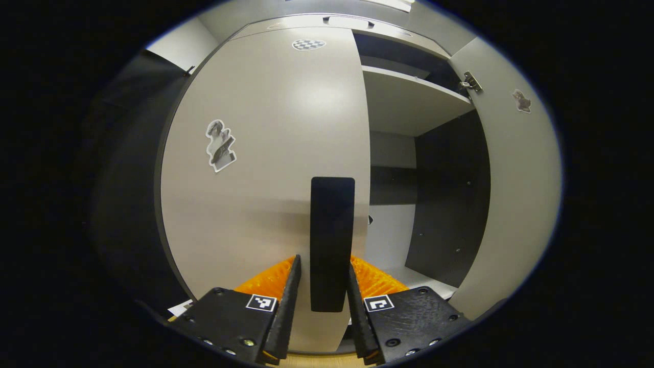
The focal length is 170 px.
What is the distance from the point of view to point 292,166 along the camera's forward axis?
0.446ft

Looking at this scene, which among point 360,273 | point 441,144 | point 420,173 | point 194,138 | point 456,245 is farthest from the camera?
point 420,173

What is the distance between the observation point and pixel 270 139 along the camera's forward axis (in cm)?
13.5

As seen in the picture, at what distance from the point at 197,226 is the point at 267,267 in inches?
3.50

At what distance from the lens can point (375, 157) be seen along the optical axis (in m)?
0.414

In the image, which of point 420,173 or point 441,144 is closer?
point 441,144

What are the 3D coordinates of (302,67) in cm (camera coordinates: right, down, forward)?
(-2.7, -15.3, 13.8)

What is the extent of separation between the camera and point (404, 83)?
17.8cm

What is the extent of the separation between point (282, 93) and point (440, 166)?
362 millimetres

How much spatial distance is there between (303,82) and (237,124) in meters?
0.083

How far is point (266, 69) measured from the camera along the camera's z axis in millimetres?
136

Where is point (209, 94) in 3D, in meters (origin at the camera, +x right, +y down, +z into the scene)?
(-0.143, -0.127, 0.130)

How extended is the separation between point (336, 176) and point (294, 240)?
2.92 inches

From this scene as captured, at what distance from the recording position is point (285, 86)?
0.136 meters

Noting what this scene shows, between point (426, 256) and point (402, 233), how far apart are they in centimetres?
11.2

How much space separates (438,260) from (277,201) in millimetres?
392

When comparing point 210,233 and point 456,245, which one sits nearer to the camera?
point 210,233

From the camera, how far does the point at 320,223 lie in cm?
10.7

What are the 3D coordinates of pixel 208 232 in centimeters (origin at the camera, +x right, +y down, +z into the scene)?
(-12.1, 5.3, 13.0)

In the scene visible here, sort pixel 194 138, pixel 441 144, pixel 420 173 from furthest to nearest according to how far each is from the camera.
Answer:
pixel 420 173
pixel 441 144
pixel 194 138

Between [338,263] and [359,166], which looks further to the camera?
[359,166]

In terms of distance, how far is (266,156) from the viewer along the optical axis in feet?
0.442

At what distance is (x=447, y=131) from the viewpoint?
27.2 cm
